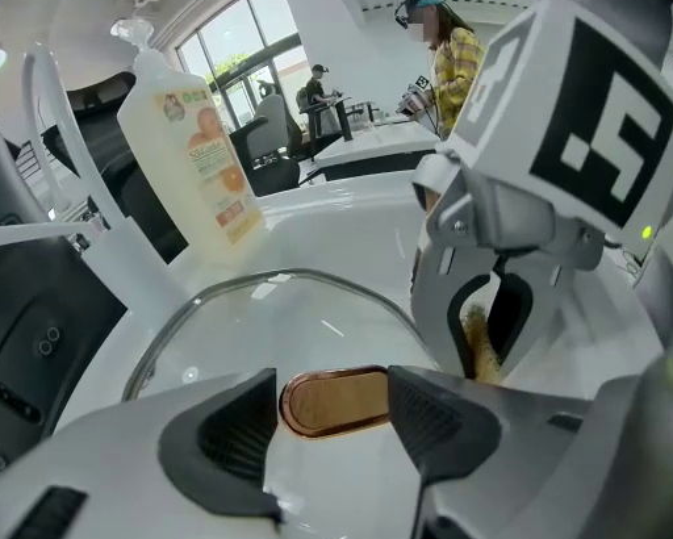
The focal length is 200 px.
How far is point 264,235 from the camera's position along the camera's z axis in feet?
0.887

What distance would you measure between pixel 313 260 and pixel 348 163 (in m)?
0.467

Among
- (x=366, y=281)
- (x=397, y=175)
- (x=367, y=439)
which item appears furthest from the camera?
(x=366, y=281)

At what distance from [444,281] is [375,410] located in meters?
0.076

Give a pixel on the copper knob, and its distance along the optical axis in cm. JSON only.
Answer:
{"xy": [335, 398], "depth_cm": 8.9}

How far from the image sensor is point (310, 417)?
0.261 ft

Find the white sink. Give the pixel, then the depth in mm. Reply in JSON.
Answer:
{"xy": [343, 222], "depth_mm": 277}

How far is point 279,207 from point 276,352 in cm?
23.0

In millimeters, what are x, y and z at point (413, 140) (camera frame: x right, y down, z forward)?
(247, -415, 549)

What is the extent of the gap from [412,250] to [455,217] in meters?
0.203

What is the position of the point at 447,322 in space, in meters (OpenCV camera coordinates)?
(0.062, 0.030, 0.101)

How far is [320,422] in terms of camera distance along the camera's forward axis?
80mm

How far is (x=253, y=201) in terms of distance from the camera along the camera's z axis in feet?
0.814

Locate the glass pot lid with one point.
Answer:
(239, 331)

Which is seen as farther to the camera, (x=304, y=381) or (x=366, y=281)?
(x=366, y=281)

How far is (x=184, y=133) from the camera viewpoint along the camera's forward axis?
145mm

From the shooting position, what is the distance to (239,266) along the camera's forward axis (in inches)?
8.94

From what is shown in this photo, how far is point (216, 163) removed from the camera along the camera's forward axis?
187 mm

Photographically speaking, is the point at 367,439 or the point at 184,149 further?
the point at 367,439

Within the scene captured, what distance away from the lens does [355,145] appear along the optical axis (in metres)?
0.679
